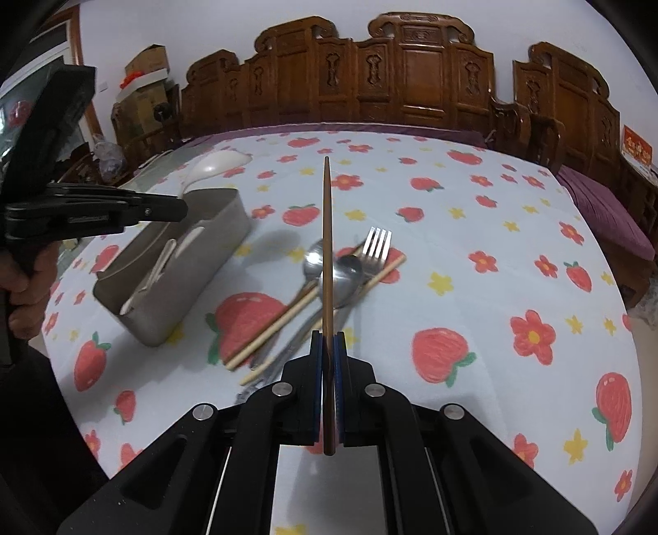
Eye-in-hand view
> What depth does the camera see pixel (x=376, y=329) at?
A. 2 in B. 5 in C. 8 in D. 3 in
C.
> Can you tell how far pixel (x=501, y=382) is from the camera?
A. 6 in B. 4 in
A.
> For this image, determine the depth of pixel (x=498, y=109).
A. 13 in B. 3 in C. 25 in D. 6 in
C.
> What's the distance from my viewpoint to pixel (x=247, y=323)?
A. 6 in B. 9 in
B.
> Depth check: is pixel (x=274, y=80) in front of pixel (x=483, y=343) from the camera's point of view?
A. No B. Yes
A.
> Find the distance between pixel (x=503, y=218) and the camera.
A. 23 in B. 97 in C. 11 in D. 47 in
C.
> How far is pixel (x=501, y=382) to pixel (x=274, y=80)?
A. 119 in B. 64 in C. 221 in
B.
